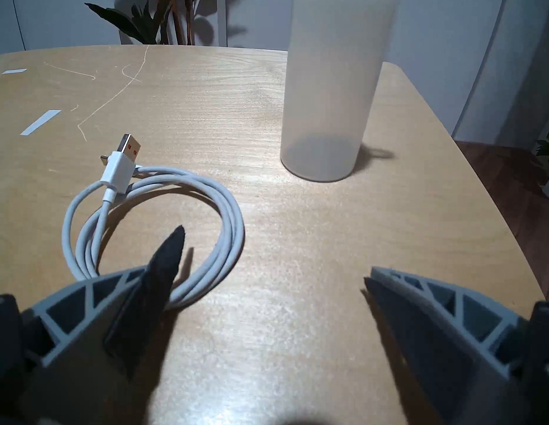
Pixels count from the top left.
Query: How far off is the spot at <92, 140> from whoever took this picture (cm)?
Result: 20.3 cm, roughly.
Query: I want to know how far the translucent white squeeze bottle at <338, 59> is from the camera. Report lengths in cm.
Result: It's 12.5 cm away.
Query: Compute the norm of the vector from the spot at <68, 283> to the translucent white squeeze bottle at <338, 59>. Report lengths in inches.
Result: I'd say 6.4 in.
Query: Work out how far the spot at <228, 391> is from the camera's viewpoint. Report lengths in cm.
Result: Somewhere near 9.9 cm.
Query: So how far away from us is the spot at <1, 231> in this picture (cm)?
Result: About 13.8 cm.
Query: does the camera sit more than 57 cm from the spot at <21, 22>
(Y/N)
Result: Y.
